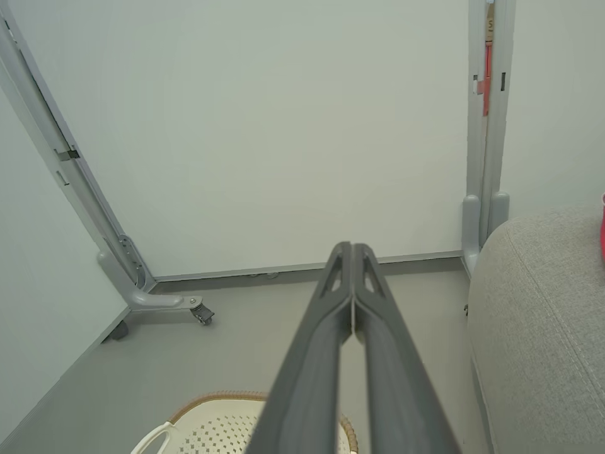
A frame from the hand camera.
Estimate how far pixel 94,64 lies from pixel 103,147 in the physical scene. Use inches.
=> 7.7 in
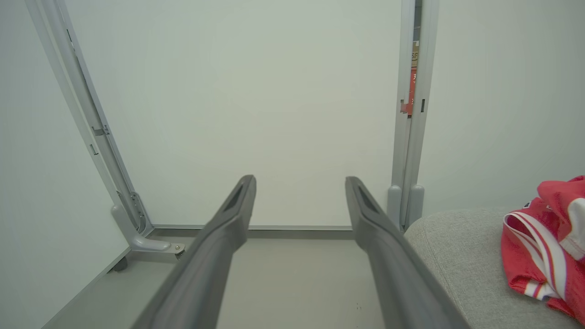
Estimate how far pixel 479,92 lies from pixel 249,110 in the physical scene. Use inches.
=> 24.7 in
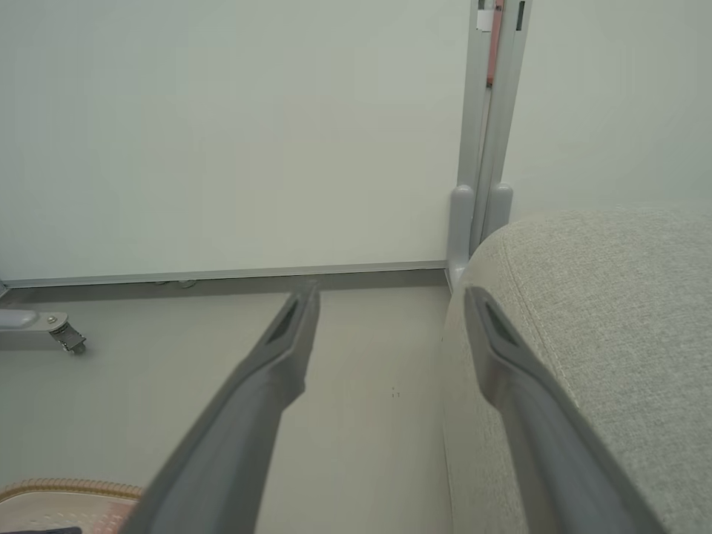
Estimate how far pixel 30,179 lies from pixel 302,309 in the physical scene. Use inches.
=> 30.9 in
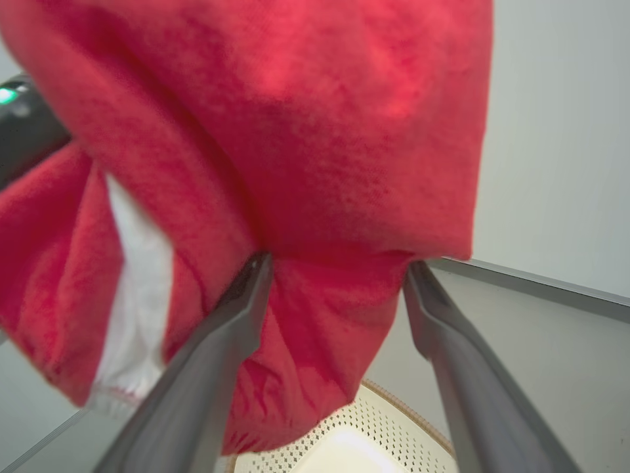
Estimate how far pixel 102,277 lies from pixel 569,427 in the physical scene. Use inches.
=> 26.9 in
